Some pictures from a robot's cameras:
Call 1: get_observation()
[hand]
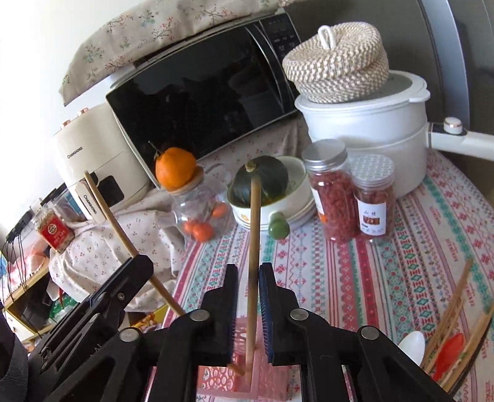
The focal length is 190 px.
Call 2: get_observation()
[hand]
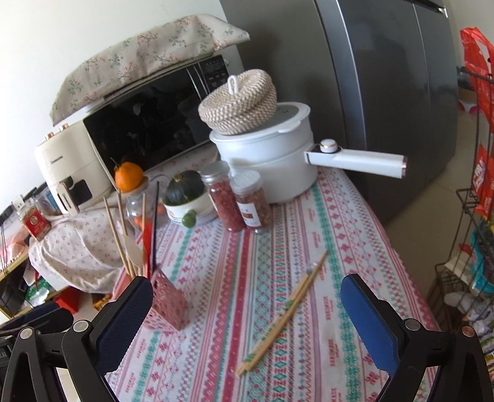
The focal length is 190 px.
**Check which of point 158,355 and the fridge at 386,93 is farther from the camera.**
The fridge at 386,93

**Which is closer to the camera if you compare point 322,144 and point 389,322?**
Point 389,322

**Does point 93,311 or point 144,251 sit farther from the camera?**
Point 93,311

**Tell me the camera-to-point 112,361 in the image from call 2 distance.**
6.0 cm

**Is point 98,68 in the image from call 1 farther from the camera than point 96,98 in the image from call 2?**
No

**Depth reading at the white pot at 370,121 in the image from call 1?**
25.3 cm

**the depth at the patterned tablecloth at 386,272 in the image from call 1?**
25.5 cm

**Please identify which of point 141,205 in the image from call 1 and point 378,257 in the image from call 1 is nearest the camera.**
Point 378,257 in the image from call 1

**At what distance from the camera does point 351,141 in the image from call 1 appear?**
28.6 cm

